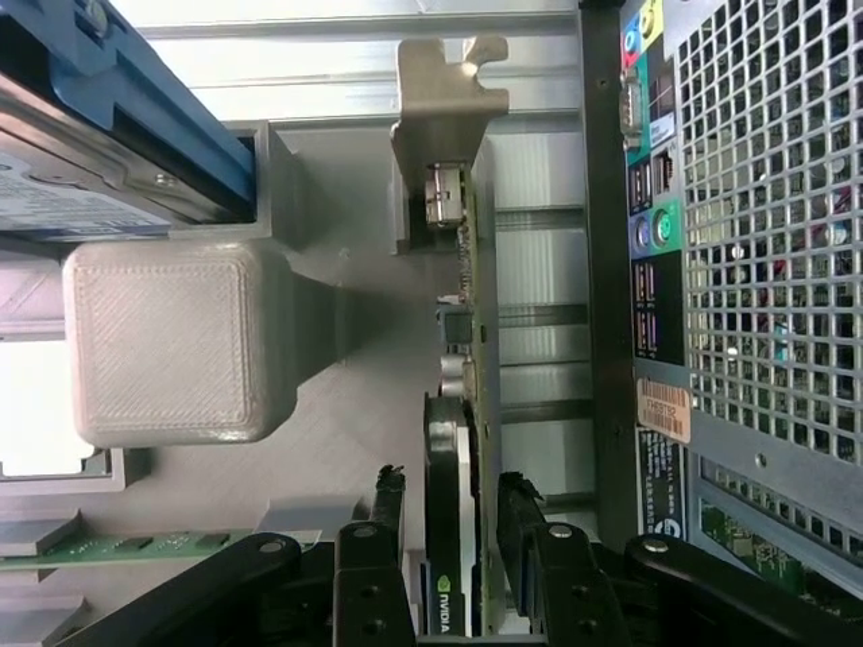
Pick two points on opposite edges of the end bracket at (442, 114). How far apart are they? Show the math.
True size: about 1.9 cm
Edge pixels: (399, 116), (507, 113)
Apparent size = sqrt((507 - 399)^2 + (116 - 113)^2) = 108 px
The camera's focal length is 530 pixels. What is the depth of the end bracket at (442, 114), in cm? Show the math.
Distance = focal length * true size / apparent size = 530 * 1.9 / 108 = 9.3 cm
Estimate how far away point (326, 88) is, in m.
0.214
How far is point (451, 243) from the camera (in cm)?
19.2
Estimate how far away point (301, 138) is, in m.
0.212
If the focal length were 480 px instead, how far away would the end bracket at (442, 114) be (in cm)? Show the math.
Distance = focal length * true size / apparent size = 480 * 1.9 / 108 = 8.4 cm
